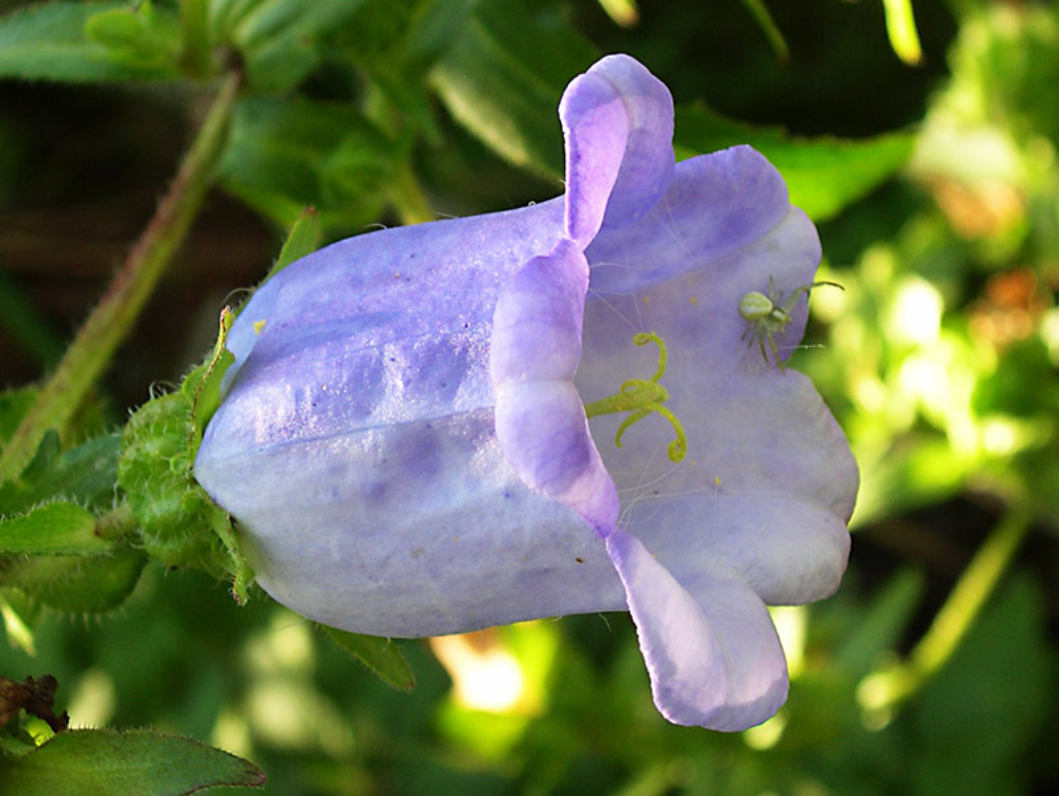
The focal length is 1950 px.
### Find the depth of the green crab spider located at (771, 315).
approx. 133 millimeters

